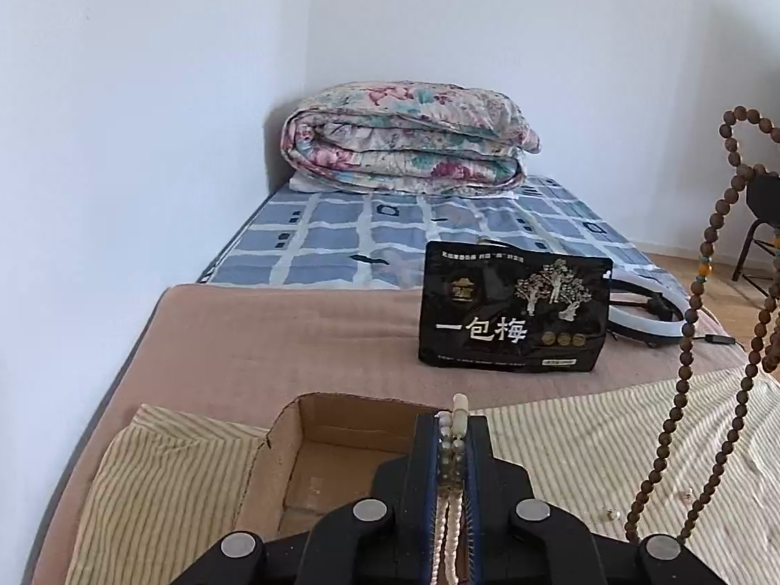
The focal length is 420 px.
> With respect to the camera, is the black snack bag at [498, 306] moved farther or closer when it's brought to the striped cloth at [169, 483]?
closer
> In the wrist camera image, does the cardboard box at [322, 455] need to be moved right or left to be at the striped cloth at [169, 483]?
left
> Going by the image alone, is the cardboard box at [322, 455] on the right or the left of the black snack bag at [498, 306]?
left
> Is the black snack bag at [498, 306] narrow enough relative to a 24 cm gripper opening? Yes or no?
yes
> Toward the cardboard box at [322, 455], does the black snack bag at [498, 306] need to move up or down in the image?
down
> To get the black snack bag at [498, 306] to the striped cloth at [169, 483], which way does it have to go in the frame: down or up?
down
